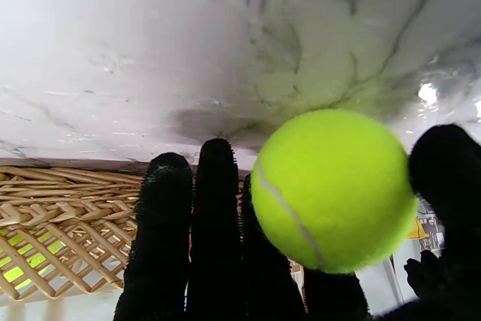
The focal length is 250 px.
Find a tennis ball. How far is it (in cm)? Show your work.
Pixel: (335, 201)
Endpoints: (254, 208), (408, 175)
Size in the image = √((408 - 254)² + (208 - 175)²) = 157 px
Physical size ≈ 5.0 cm
Depth = focal length · physical size / size in the image = 250 · 5.0 / 157 = 8.0 cm
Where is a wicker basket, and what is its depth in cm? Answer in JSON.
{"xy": [58, 218], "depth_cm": 14.0}
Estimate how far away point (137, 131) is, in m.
0.116
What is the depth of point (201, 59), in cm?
7.1
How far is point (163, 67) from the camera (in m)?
0.073
